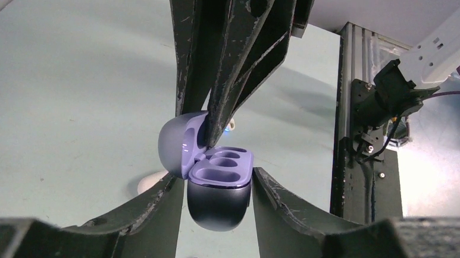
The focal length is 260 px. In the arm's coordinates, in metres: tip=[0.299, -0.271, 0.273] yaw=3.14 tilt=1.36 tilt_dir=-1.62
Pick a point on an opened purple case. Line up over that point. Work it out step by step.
Opened purple case: at (218, 203)
Spot straight below the gripper: (216, 173)
Offset right in the image: about -0.006 m
Offset up in the image: about -0.027 m
Image right, in the arm's axes = (cos(yaw), sin(yaw)) = (cos(3.14), sin(3.14)) = (-1.000, 0.002)
Image up, in the arm's axes = (-sin(yaw), cos(yaw)) = (-0.002, -1.000)
Move = offset right * image right + offset up * image up = -0.006 * (-1.000, 0.002) + (-0.027) * (-0.002, -1.000) = (0.006, 0.027) m
New position = tip + move = (0.299, -0.271) + (0.006, 0.027) = (0.305, -0.244) m
Length of the move = sqrt(0.006^2 + 0.027^2) = 0.028 m
Lined up before moving (within 0.02 m)? 0.028 >= 0.02, so no
